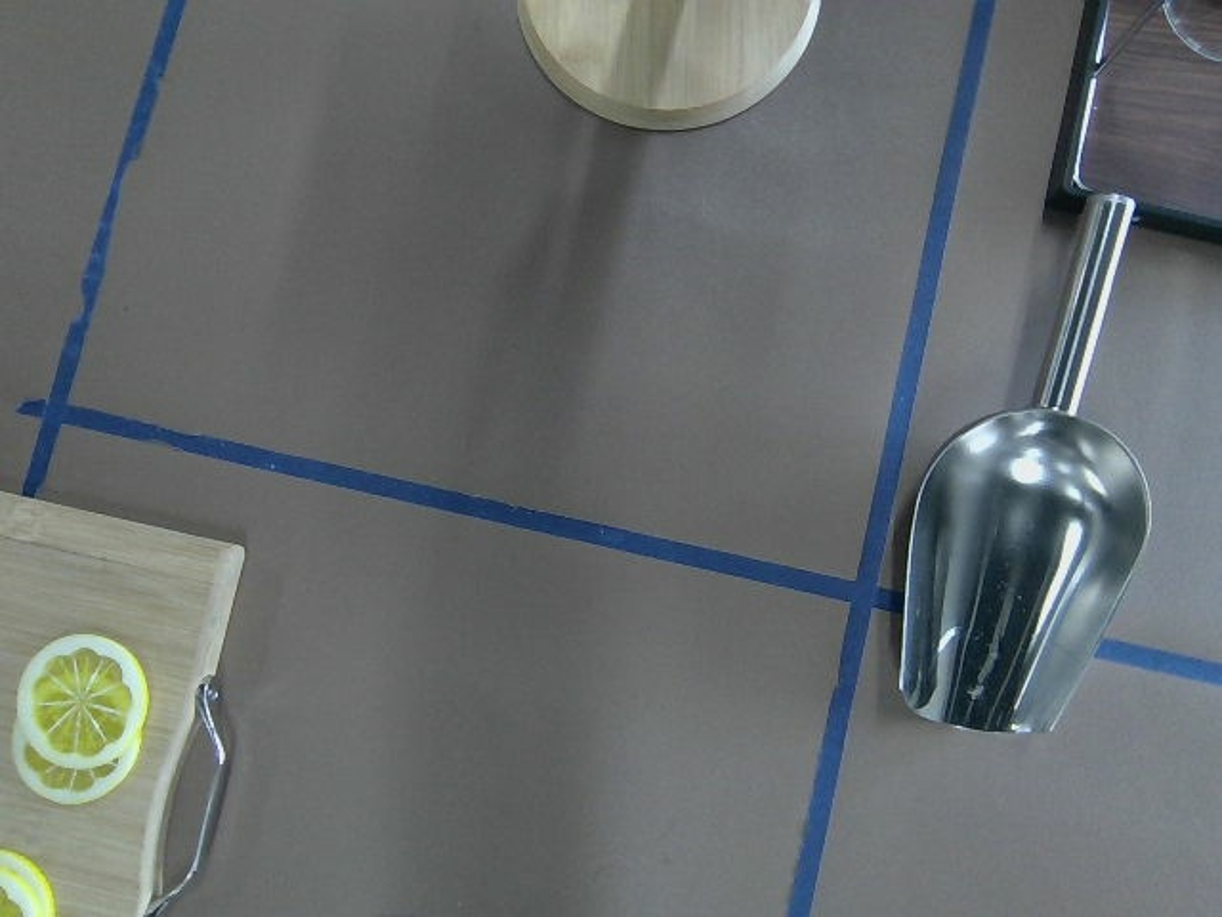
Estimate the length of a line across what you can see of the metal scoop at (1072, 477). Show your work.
Actual size ≈ 8.1 cm
Endpoints: (967, 432), (1147, 509)
Apparent size = √((1147 - 967)² + (509 - 432)²) = 196 px
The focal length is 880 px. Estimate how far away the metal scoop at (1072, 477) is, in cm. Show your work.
Distance from the camera = focal length × actual size / apparent size = 880 × 8.1 / 196 = 36.4 cm
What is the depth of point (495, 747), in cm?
40.9
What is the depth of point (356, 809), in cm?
40.8
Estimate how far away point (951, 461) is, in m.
0.379
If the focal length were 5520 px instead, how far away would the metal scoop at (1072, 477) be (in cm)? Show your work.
Distance from the camera = focal length × actual size / apparent size = 5520 × 8.1 / 196 = 228.1 cm
